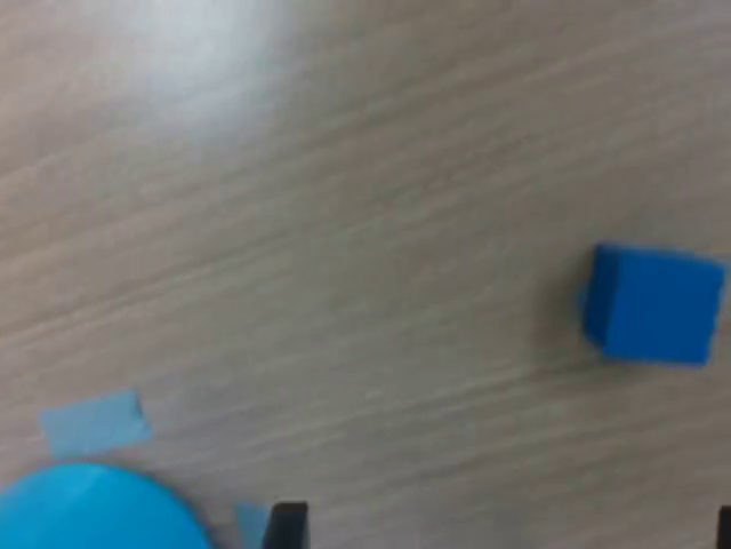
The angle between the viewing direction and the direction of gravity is 12 degrees.
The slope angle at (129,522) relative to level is 85 degrees.
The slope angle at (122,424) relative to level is 0 degrees.
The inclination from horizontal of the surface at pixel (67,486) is 85 degrees.
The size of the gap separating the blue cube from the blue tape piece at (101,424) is 13.3 cm.
